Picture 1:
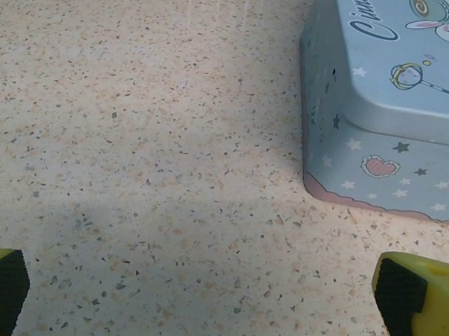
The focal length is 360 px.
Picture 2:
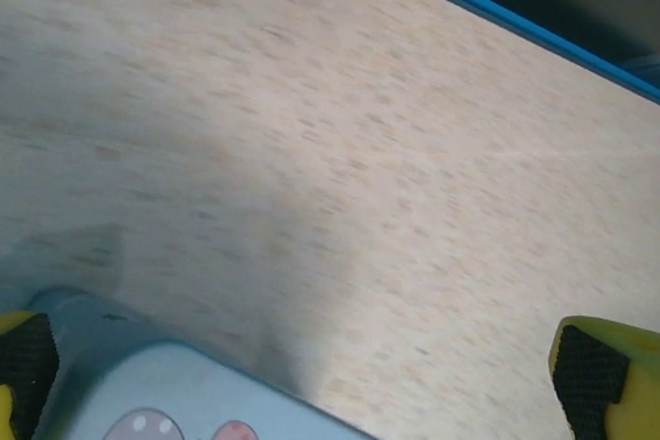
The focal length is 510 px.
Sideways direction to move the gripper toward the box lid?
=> Left.
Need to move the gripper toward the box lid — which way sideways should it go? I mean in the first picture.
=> Right.
